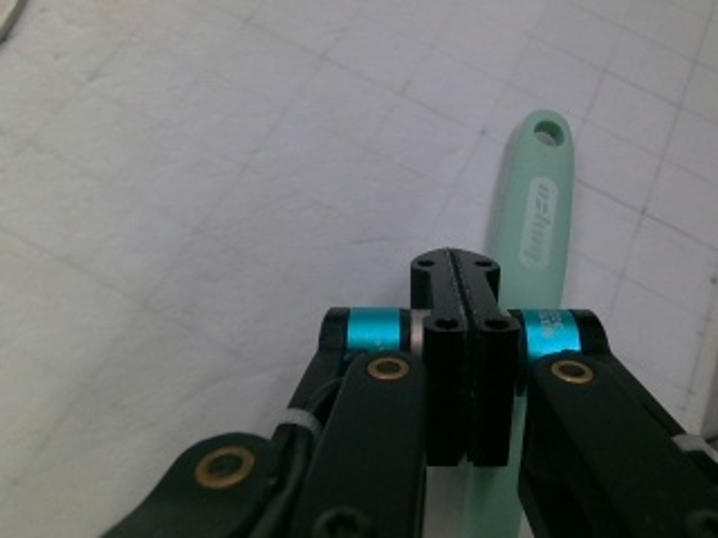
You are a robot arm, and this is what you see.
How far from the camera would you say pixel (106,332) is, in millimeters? 109 mm.
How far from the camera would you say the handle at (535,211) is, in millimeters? 117 mm.
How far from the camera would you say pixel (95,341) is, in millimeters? 108 mm.
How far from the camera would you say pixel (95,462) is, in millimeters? 100 mm.
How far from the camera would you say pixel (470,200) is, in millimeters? 121 mm.
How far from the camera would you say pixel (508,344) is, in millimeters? 73 mm.
